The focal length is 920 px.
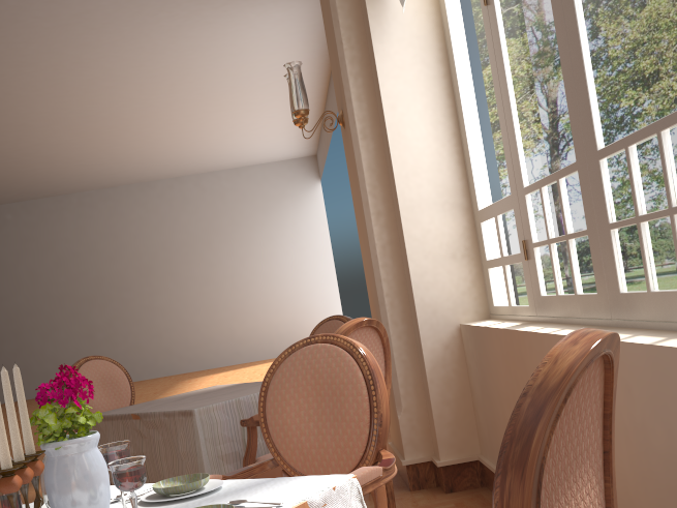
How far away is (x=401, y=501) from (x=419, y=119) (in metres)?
1.84

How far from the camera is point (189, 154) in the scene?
1669cm

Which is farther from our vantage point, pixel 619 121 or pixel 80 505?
pixel 619 121

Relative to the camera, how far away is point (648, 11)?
222cm

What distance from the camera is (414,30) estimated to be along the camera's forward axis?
4481mm

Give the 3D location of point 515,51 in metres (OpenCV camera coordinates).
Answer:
(0.64, -0.73, 3.37)

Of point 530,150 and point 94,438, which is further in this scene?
point 530,150

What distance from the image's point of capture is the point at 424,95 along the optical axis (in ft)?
14.6

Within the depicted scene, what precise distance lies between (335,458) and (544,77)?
150cm

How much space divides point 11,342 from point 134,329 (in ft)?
8.21

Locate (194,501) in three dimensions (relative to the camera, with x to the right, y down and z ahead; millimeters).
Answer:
(-277, 476, 1738)

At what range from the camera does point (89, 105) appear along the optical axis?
39.4 ft

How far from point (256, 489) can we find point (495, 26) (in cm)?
235

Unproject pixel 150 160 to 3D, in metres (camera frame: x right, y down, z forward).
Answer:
(-3.39, -1.67, 16.65)

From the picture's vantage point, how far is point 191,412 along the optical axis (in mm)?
3601

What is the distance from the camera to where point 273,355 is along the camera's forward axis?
742 inches

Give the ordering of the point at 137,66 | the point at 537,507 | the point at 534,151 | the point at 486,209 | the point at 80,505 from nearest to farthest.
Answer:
1. the point at 537,507
2. the point at 80,505
3. the point at 534,151
4. the point at 486,209
5. the point at 137,66

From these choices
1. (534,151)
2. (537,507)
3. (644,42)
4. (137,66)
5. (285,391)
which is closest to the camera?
(537,507)

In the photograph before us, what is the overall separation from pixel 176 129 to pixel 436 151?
10.5m

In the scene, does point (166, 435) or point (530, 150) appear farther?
point (166, 435)

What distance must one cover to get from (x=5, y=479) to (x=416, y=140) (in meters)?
3.37

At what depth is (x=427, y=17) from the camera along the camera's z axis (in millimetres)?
4488

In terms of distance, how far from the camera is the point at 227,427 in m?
3.69
